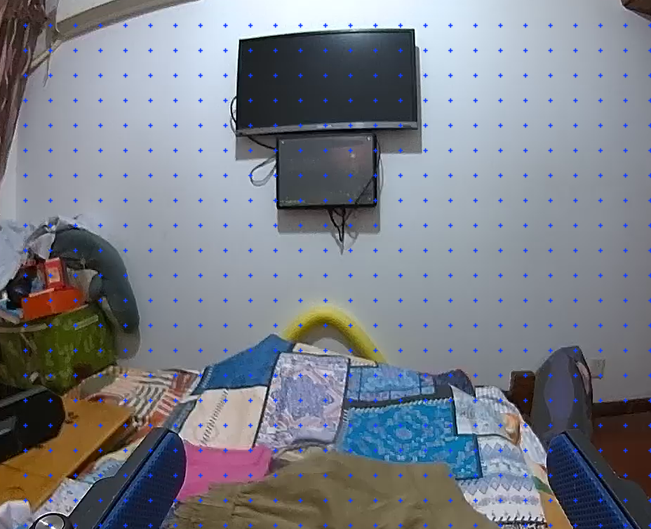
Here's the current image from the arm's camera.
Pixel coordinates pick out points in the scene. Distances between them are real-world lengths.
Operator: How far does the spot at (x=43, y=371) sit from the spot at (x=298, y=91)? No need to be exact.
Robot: 151 centimetres
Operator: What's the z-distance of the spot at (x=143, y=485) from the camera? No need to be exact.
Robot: 8 centimetres
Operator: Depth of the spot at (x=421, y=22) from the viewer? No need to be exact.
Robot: 161 centimetres
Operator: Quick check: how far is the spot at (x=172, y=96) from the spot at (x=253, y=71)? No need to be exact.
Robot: 40 centimetres
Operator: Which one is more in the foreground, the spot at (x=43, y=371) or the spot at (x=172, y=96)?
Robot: the spot at (x=43, y=371)
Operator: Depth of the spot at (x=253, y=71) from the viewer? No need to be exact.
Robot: 165 centimetres
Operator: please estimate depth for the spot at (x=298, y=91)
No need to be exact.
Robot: 163 centimetres
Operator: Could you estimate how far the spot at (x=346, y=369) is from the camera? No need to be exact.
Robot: 96 centimetres
